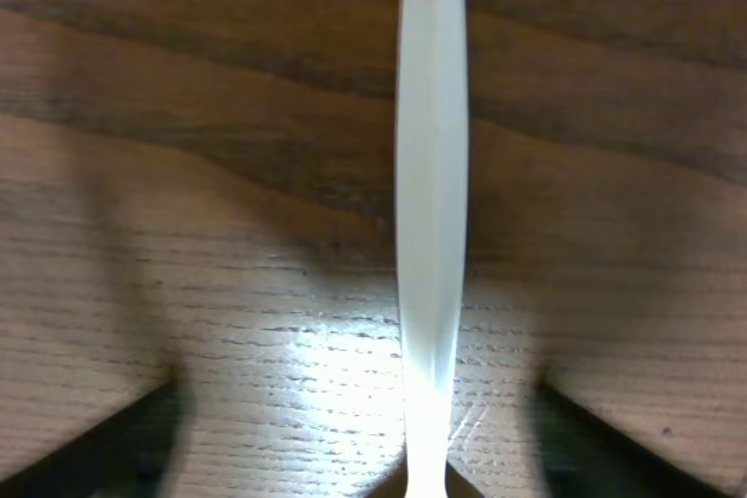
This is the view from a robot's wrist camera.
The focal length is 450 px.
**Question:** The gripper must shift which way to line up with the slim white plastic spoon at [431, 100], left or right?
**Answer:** Right.

